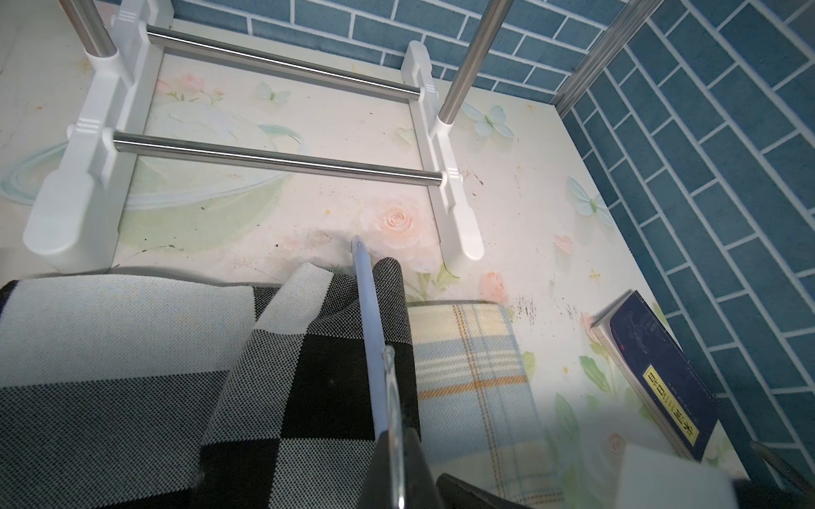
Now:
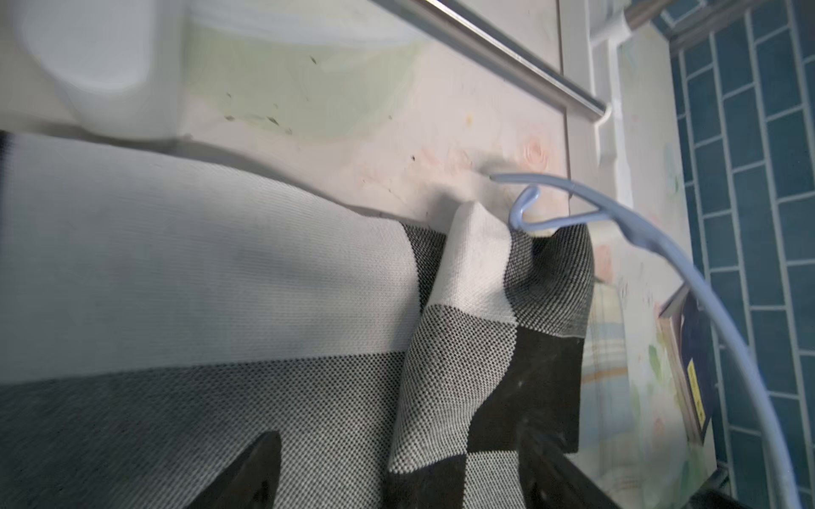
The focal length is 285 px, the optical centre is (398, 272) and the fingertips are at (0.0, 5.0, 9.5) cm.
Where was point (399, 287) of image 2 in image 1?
[238, 326]
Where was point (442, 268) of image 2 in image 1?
[266, 308]
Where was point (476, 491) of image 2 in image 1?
[289, 470]
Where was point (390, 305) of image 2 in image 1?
[229, 338]
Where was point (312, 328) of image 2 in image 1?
[166, 357]
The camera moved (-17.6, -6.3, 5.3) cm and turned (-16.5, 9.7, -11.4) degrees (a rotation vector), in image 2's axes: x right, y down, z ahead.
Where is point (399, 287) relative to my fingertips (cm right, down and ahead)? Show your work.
In image 1: (238, 326)
Lens distortion: small
With the camera's turn undone = (238, 326) rotated by (16.5, -9.7, 11.4) degrees = (166, 203)
Shift in x = 166 − 399 = -233 px
Pixels from centre = 166 − 398 = -232 px
Depth = (focal length × move right − pixels from centre × move ahead) ÷ shift = (285 × (-17.6) − (-232) × 5.3) ÷ (-233) = (-5016 − (-1229.6)) ÷ (-233) = -3786.4 ÷ (-233) = 16.3 cm
Right of the camera = (x − centre x) × depth ÷ focal length = (399 − 398) × 16.3 ÷ 285 = 0.1 cm
Down from the camera = (y − centre y) × depth ÷ focal length = (287 − 272) × 16.3 ÷ 285 = 0.9 cm
From the fingertips = (right, down, depth) − fingertips = (0.1, 0.9, 16.3) − (0.0, 5.0, 9.5) = (0.1, -4.1, 6.8) cm
Between the fingers? no
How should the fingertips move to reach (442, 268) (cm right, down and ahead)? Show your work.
In image 1: (266, 308)
Lens distortion: small
With the camera's turn undone = (266, 308) rotated by (16.5, -9.7, 11.4) degrees = (202, 189)
Shift in x = 202 − 442 = -240 px
Pixels from centre = 202 − 398 = -196 px
Depth = (focal length × move right − pixels from centre × move ahead) ÷ shift = (285 × (-17.6) − (-196) × 5.3) ÷ (-240) = (-5016 − (-1038.8)) ÷ (-240) = -3977.2 ÷ (-240) = 16.6 cm
Right of the camera = (x − centre x) × depth ÷ focal length = (442 − 398) × 16.6 ÷ 285 = 2.6 cm
Down from the camera = (y − centre y) × depth ÷ focal length = (268 − 272) × 16.6 ÷ 285 = -0.2 cm
From the fingertips = (right, down, depth) − fingertips = (2.6, -0.2, 16.6) − (0.0, 5.0, 9.5) = (2.6, -5.2, 7.1) cm
Between the fingers? no
